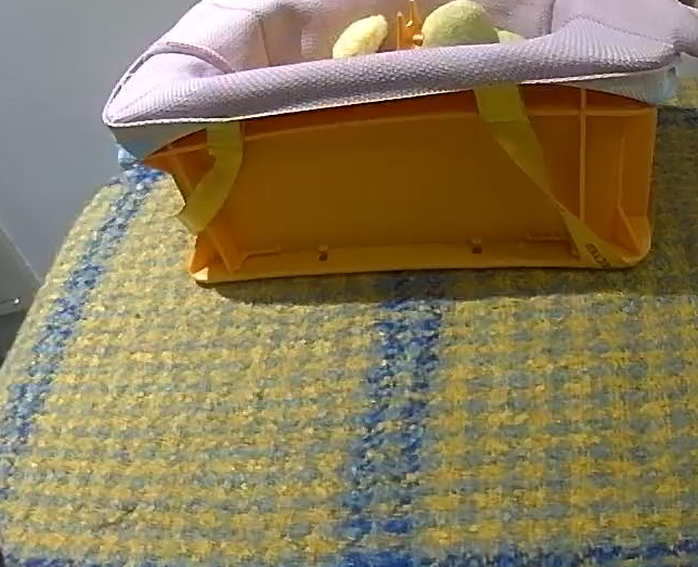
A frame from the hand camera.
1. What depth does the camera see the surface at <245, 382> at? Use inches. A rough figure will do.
15 in
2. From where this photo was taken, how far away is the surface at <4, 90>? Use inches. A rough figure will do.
25 in
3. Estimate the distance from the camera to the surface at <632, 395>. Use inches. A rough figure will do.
12 in
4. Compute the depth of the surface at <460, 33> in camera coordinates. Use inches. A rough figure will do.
15 in
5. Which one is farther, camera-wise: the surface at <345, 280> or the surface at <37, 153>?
the surface at <37, 153>
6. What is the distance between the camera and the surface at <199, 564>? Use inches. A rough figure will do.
12 in
